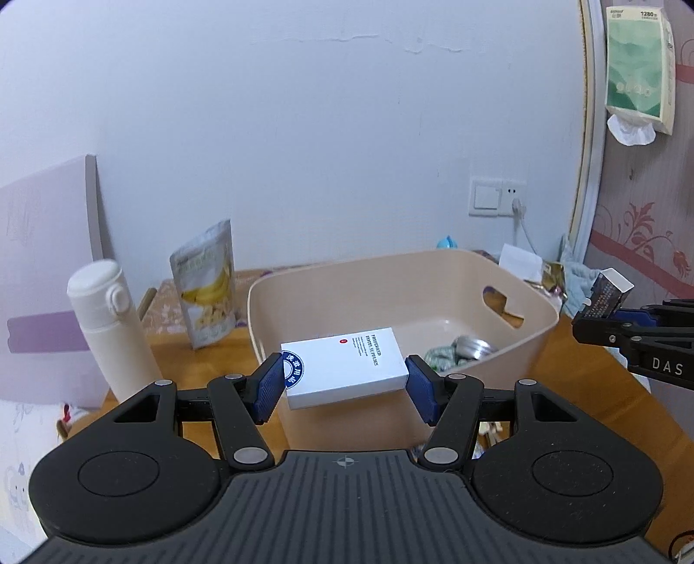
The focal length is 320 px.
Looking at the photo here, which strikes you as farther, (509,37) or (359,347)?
(509,37)

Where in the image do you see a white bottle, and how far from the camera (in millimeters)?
[110, 334], 237 millimeters

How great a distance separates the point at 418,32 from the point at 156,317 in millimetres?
724

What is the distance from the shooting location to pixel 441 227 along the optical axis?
694 mm

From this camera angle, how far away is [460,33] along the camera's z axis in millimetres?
492

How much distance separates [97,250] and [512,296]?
694 mm

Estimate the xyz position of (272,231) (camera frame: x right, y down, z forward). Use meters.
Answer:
(-0.143, -0.104, 0.617)

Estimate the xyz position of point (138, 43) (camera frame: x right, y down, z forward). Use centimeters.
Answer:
(-38.5, -44.5, 37.7)

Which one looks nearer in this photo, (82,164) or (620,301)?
(620,301)

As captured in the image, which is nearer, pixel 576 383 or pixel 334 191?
pixel 576 383

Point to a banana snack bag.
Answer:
(206, 284)

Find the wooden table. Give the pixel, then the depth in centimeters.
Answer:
[607,404], 29.5 centimeters

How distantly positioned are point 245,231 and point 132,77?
1.292 feet

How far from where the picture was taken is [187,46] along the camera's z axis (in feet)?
1.350

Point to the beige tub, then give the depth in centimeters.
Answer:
[538, 334], 25.1 centimeters

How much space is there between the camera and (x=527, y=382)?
91 mm

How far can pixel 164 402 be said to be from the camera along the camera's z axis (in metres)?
0.078

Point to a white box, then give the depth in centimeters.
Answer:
(345, 369), 14.2 centimeters

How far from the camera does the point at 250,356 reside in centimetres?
41.0

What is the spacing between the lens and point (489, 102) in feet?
1.896

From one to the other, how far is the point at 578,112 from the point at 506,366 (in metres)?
0.821

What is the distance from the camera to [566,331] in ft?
1.447
